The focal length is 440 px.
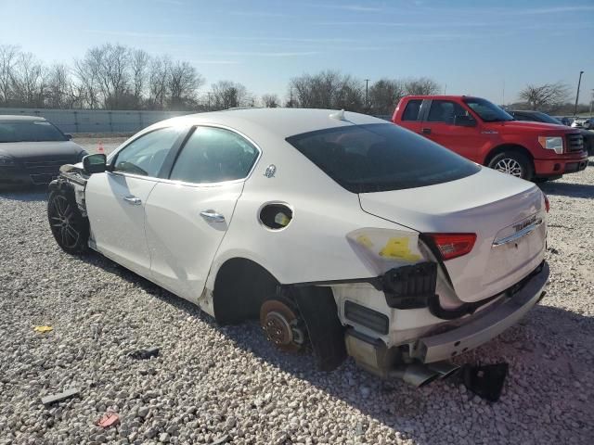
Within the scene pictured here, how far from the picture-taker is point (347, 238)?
2205 millimetres

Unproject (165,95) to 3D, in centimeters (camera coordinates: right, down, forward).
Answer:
(-2089, -2030, 7050)

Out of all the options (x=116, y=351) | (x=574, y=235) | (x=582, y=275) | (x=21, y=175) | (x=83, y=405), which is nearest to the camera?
(x=83, y=405)

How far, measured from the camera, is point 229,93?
2292 inches

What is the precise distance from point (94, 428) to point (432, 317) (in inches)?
73.0

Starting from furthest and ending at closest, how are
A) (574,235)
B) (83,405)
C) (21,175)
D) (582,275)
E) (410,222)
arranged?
(21,175)
(574,235)
(582,275)
(83,405)
(410,222)

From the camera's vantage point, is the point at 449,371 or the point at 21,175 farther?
the point at 21,175

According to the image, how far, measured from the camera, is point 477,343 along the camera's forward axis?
2.31 m

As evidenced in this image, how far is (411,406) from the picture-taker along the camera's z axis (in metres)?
2.47

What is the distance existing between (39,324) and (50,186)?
6.94ft

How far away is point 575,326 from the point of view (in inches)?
130

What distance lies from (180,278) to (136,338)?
54cm

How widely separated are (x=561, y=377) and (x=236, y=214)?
222cm

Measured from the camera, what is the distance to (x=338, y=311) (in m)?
2.43

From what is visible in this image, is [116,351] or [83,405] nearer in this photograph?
[83,405]

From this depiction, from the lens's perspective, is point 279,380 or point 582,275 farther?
point 582,275

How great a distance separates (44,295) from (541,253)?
402 centimetres

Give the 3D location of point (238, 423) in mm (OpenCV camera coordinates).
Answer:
(-316, 1078, 2379)

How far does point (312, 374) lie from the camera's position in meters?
2.78

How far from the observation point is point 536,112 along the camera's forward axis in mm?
13594

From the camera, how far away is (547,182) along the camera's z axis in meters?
10.4

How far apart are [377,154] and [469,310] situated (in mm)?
1134

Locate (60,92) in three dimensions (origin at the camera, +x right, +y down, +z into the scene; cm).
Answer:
(-3071, -1695, 5762)
